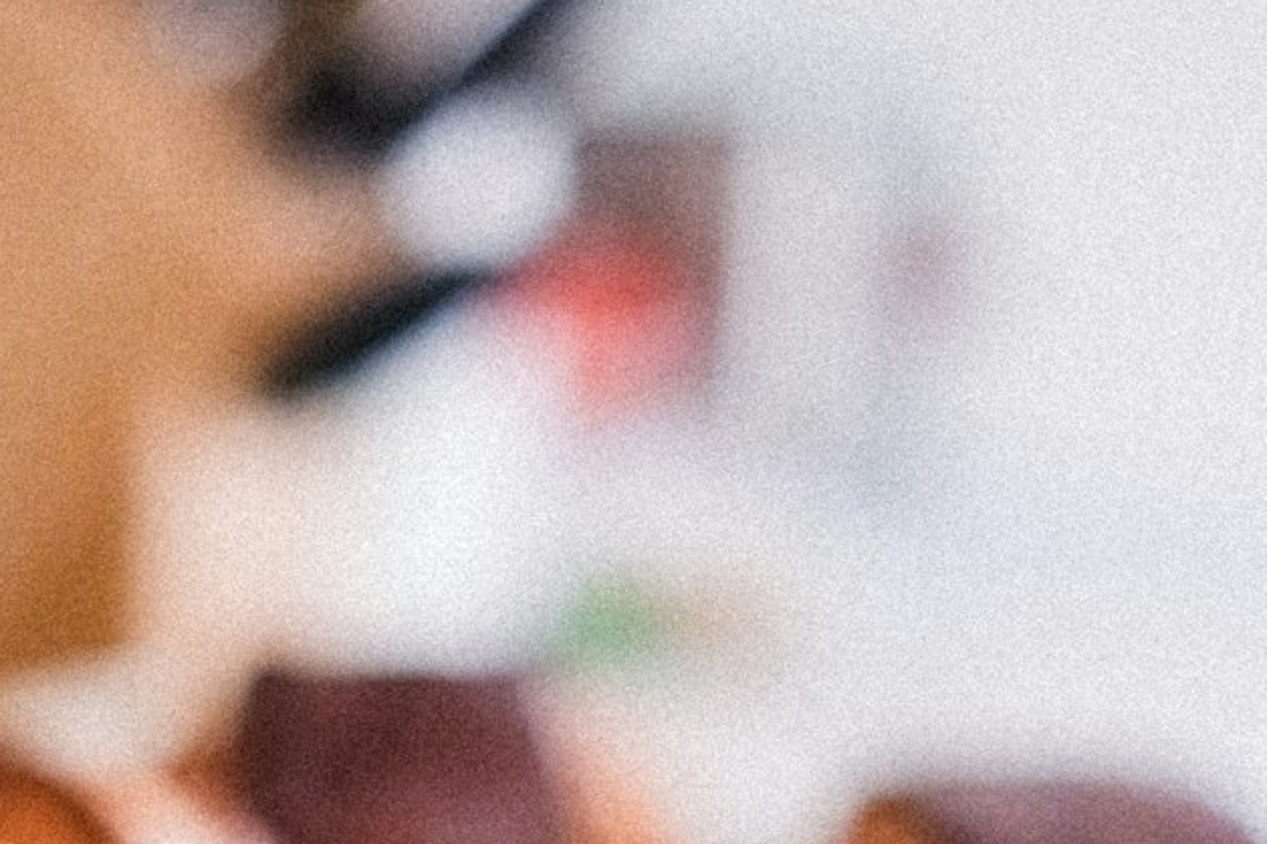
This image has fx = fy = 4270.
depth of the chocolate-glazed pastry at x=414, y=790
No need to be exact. 658 millimetres
